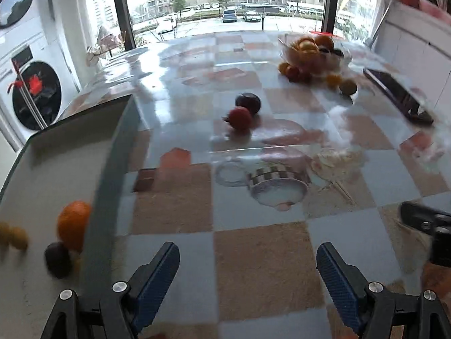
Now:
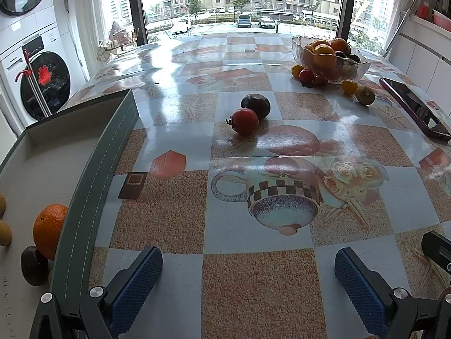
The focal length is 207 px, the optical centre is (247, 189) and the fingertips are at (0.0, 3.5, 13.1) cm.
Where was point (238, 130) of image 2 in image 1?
[234, 126]
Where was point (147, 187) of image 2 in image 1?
[157, 181]
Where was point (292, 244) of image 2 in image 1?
[287, 218]
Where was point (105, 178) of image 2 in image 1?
[118, 176]
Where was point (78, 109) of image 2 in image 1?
[79, 117]
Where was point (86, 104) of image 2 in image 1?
[89, 112]
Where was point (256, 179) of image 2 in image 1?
[253, 167]
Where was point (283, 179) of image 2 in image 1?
[275, 165]
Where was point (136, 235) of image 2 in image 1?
[152, 221]
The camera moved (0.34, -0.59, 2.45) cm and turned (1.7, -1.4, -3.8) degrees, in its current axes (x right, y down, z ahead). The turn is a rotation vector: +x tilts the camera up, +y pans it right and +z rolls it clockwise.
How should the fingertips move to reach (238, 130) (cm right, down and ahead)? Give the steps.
In image 1: (234, 126)
Lens distortion: small
Without the rotation = (234, 126) rotated by (-1.7, 1.4, 3.8) degrees = (243, 132)
Disparity in x = 243 − 238 = 5 px, too small to triangulate
Estimated depth ≈ 16.8 cm
Right of the camera = (x − centre x) × depth / focal length = (238 − 247) × 16.8 / 207 = -0.7 cm
Down from the camera = (y − centre y) × depth / focal length = (130 − 189) × 16.8 / 207 = -4.8 cm
Offset = (right, down, depth) − fingertips = (-0.7, -4.8, 16.8) − (0.0, 3.5, 13.1) = (-0.7, -8.3, 3.7) cm
If I closed now, would that point be between the fingertips? no
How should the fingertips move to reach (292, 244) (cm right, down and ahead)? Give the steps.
In image 1: (287, 218)
Lens distortion: small
Without the rotation = (287, 218) rotated by (-1.7, 1.4, 3.8) degrees = (290, 227)
Disparity in y = 227 − 244 = -17 px
Pixels from centre = 227 − 189 = 38 px
Depth = (focal length × move down − pixels from centre × move ahead) / disparity = (207 × (-0.59) − 38 × 2.45) / (-17) = (-122.13 − 93.1) / (-17) = -215.23 / (-17) = 12.7 cm
Right of the camera ≈ 2.9 cm
Down from the camera ≈ 3.5 cm
Offset = (right, down, depth) − fingertips = (2.9, 3.5, 12.7) − (0.0, 3.5, 13.1) = (2.9, 0.0, -0.4) cm
If I closed now, would that point be between the fingertips? maybe
